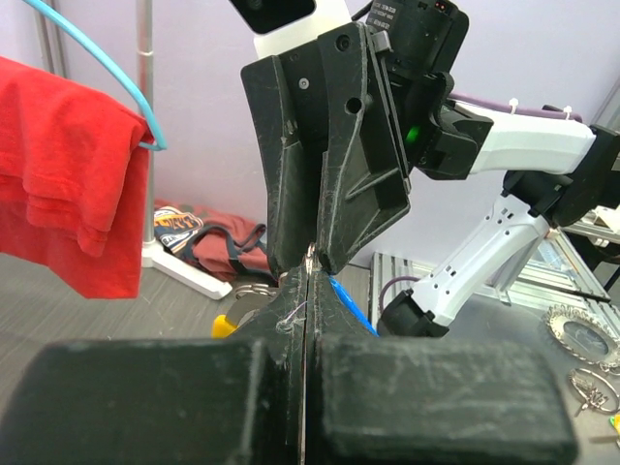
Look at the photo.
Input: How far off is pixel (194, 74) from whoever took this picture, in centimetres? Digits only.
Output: 72.7
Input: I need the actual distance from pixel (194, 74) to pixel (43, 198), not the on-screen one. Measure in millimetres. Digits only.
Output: 463
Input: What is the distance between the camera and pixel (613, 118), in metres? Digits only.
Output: 0.627
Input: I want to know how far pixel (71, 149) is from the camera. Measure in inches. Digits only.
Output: 13.5
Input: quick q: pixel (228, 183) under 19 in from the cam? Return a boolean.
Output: false
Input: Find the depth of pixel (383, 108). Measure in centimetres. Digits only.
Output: 19.0
